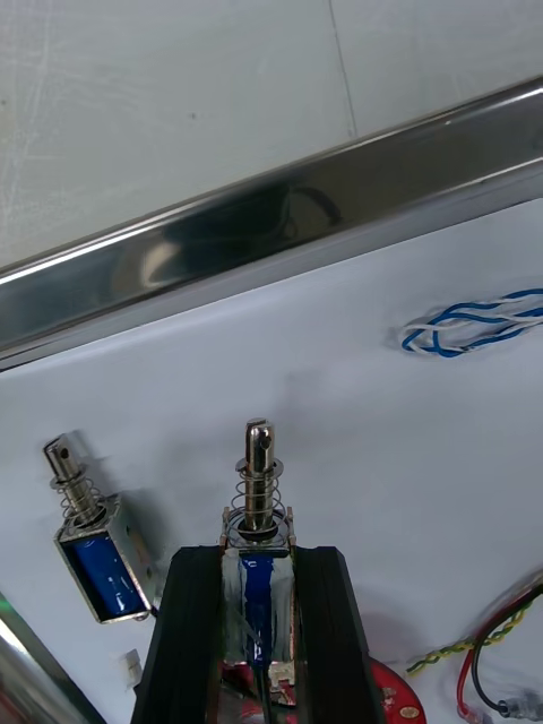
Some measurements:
Along the camera's viewing axis, point (122, 132) is 9.1cm out.
The depth at point (390, 97) is 9.2cm.
Weighing point (459, 127) against point (240, 294) for camera distance, the nearer is point (459, 127).
The depth of point (98, 563) is 11.1cm.
Along the camera's viewing axis, point (489, 404) is 11.9cm out.
Point (385, 446) and point (98, 563) sit about 8.0cm from each other.
The camera sees point (385, 446) at a depth of 12.1cm.
